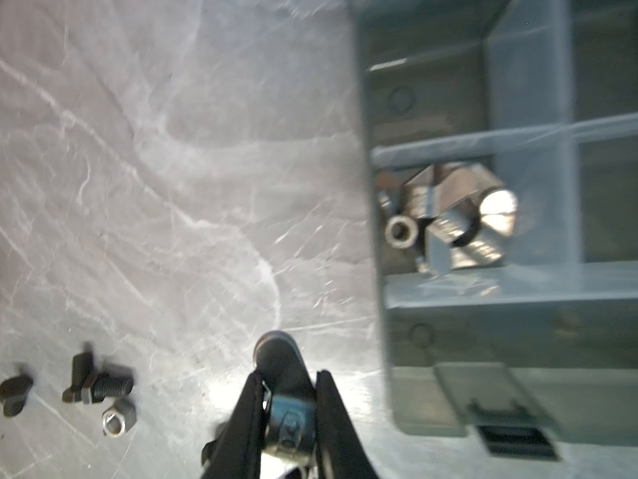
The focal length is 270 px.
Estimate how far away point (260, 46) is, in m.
0.188
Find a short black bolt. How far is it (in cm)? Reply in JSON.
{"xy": [84, 360], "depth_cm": 23.3}
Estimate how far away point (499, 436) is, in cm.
12.2
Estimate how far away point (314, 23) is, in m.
0.179
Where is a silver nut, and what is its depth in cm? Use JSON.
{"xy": [118, 418], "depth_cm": 22.5}
